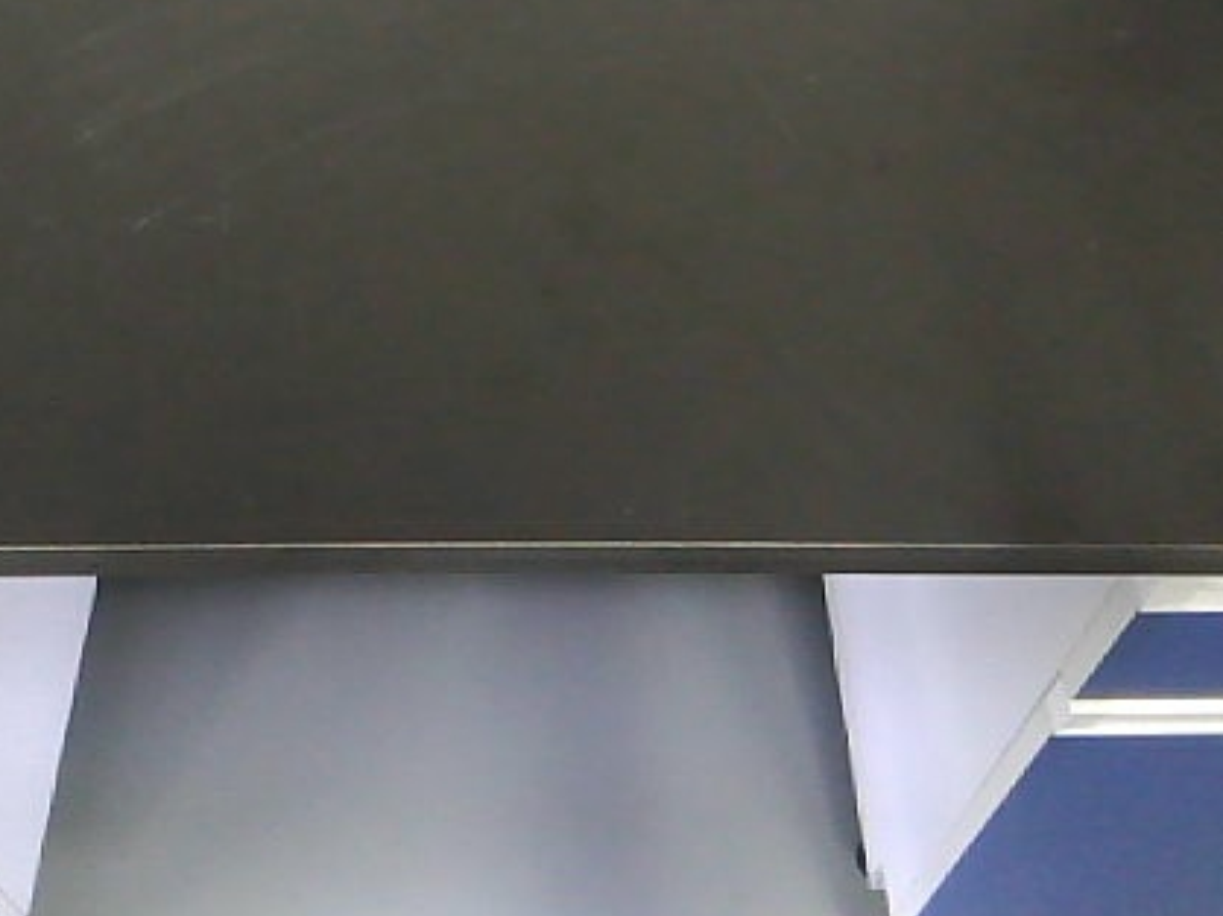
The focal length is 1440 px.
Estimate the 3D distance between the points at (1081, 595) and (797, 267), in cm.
24.9
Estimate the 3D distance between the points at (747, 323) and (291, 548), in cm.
22.2
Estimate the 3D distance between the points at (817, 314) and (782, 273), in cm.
2.8
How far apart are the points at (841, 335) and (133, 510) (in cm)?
31.1
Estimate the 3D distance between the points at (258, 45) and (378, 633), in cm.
76.3
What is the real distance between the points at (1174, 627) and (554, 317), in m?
0.34
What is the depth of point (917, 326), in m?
0.65
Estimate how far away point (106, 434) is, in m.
0.61
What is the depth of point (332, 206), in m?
0.69
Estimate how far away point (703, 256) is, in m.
0.67
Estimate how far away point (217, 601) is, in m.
1.39
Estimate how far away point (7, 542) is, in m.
0.58
